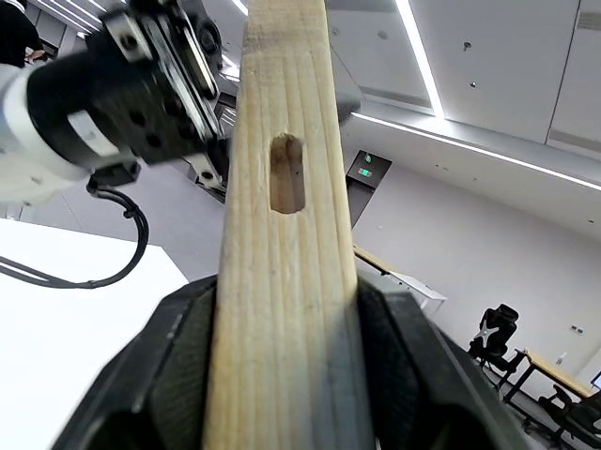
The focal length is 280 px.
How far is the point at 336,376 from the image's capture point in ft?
0.225

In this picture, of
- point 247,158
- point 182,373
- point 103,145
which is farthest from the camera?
point 103,145

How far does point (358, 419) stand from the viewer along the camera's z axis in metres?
0.066

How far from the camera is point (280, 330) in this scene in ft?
0.242

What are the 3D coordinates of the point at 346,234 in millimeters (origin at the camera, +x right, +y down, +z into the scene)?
(15, -4, 86)

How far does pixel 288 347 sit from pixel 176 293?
0.033m

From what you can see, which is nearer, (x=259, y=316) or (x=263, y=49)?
(x=259, y=316)

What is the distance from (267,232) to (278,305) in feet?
0.072

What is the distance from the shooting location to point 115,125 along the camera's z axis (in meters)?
0.149

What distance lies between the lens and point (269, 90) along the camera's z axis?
107 mm

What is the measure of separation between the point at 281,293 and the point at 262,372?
20mm

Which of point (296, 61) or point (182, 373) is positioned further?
point (296, 61)

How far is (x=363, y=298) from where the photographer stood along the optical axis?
0.254ft

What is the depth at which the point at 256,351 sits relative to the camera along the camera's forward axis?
0.235 ft

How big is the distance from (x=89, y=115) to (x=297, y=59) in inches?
4.61

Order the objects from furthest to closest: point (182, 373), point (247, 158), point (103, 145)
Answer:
point (103, 145) > point (247, 158) > point (182, 373)

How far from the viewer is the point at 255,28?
0.121m

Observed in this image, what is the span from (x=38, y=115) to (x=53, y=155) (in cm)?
2.2

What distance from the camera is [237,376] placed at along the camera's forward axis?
6.9 centimetres

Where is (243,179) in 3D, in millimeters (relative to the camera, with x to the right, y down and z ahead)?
(-17, -22, 92)

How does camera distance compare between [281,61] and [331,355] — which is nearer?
[331,355]

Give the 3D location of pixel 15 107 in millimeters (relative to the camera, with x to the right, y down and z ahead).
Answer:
(-153, -77, 152)
